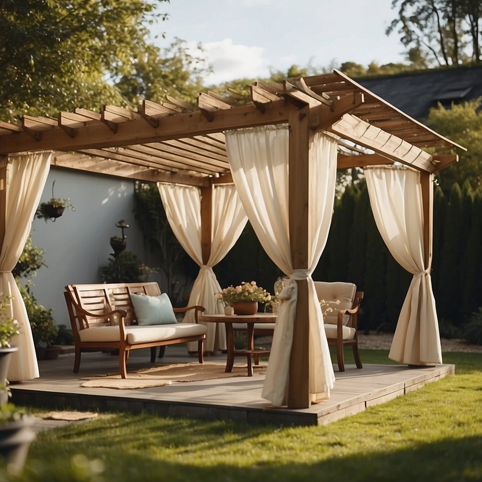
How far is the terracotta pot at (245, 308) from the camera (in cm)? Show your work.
Opposite edges: (232, 307), (258, 307)
True span ≈ 25.9 cm
Span in the image = 258 - 232 = 26 px
Focal length ≈ 730 px
Depth = focal length · true span / span in the image = 730 · 25.9 / 26 = 727.2 cm
